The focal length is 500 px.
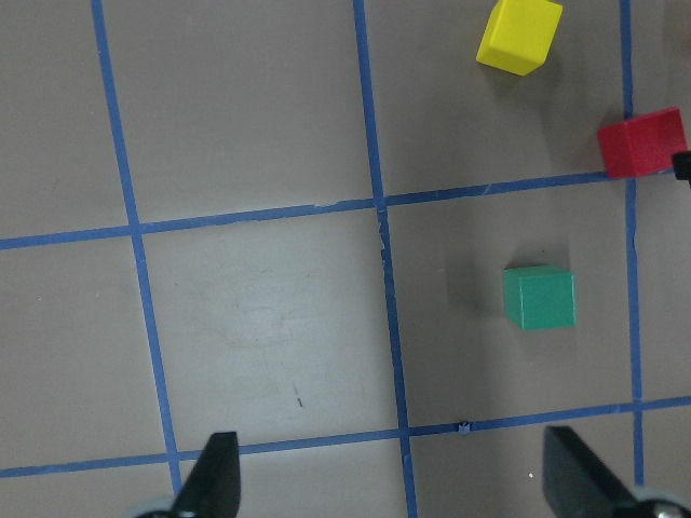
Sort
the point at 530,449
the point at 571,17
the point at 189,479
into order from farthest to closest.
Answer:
1. the point at 530,449
2. the point at 571,17
3. the point at 189,479

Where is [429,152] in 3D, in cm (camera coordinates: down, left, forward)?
(-10.4, -7.7, 47.8)

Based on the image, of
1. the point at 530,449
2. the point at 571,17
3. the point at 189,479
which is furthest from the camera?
the point at 530,449

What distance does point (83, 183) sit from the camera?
0.48 meters

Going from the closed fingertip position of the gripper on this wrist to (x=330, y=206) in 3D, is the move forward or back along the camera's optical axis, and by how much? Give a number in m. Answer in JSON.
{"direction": "forward", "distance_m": 0.325}

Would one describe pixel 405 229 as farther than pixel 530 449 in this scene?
No

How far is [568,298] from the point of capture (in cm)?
44.6

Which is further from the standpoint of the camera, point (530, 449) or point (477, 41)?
point (530, 449)

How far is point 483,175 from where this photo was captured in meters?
0.48

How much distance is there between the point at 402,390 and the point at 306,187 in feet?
0.74

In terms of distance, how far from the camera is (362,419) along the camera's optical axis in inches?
20.30

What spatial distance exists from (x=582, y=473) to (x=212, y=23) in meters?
0.47

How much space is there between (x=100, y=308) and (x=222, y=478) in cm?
42.8

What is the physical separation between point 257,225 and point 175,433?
0.23 meters

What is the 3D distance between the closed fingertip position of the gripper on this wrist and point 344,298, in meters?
0.34

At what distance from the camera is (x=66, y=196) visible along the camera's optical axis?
1.586 ft

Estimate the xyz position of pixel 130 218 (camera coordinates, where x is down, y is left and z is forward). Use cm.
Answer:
(-4.1, 21.2, 48.7)

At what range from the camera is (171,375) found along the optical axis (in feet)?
1.67

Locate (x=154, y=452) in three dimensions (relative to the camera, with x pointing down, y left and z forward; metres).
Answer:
(0.200, 0.201, 0.520)

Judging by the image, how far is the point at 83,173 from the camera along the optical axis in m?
0.48

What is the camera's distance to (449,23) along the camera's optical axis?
46.2 centimetres

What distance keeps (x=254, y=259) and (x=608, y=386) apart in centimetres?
38.1

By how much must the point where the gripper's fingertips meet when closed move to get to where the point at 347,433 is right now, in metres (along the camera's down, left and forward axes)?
(0.121, 0.014, 0.358)

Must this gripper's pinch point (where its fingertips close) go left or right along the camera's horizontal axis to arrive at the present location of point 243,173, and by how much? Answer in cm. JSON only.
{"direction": "left", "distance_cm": 11.3}

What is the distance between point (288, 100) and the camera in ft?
1.55

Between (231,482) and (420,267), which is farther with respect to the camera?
(420,267)

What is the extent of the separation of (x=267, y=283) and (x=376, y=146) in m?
0.17
